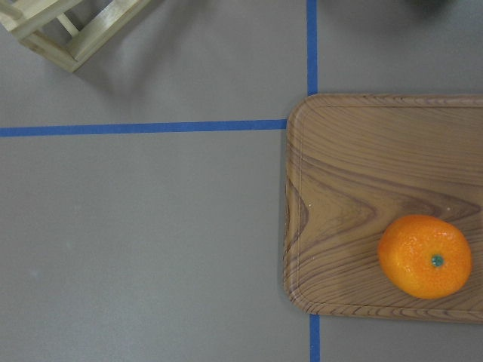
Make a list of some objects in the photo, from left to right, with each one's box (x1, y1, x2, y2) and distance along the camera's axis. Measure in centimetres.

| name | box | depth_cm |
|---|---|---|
| light wooden rack | [0, 0, 150, 72] | 27.9 |
| brown wooden tray | [284, 94, 483, 323] | 34.0 |
| orange tangerine | [377, 215, 472, 299] | 28.5 |

